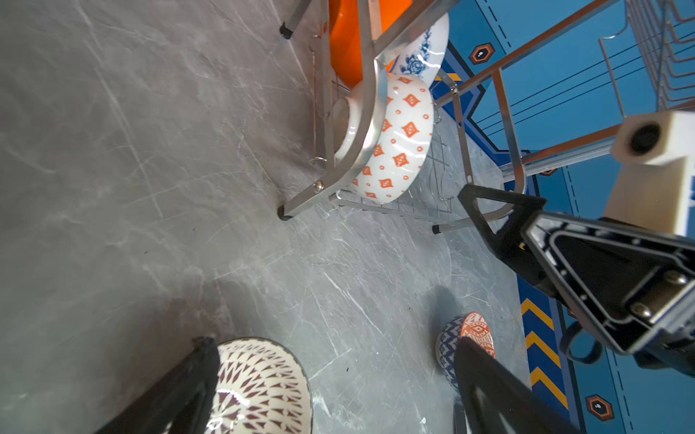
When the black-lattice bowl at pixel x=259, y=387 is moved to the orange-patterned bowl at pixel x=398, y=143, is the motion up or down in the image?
Up.
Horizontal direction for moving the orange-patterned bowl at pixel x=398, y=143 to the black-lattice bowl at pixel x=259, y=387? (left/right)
Left.
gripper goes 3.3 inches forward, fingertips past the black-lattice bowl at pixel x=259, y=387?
Yes.
